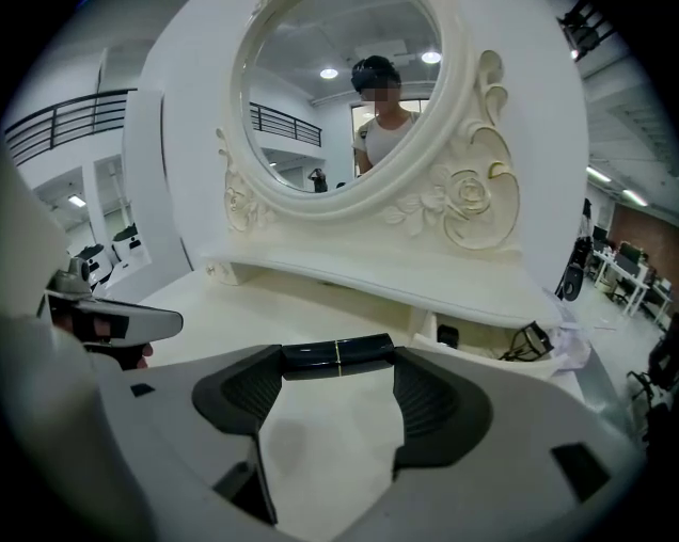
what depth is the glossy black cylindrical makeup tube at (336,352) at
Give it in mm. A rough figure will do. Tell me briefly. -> About 90 mm from the camera.
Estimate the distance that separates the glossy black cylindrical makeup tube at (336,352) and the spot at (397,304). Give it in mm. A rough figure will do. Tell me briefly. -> That's roughly 215 mm.
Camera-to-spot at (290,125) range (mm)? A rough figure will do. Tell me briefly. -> I'd say 3672 mm.
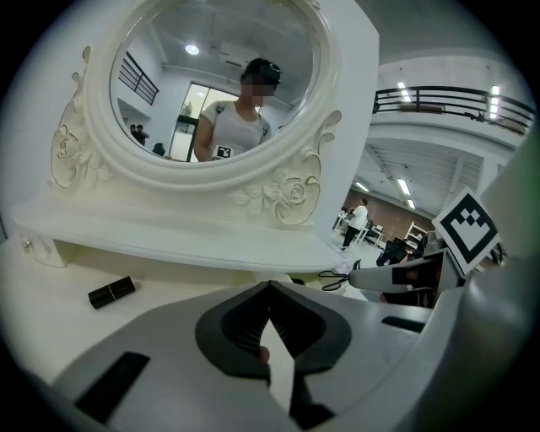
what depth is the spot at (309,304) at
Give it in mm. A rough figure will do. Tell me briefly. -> About 68 mm from the camera.
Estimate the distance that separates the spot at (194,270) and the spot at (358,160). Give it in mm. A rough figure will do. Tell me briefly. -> That's roughly 578 mm.
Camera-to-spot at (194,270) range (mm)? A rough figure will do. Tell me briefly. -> I'd say 219 mm.
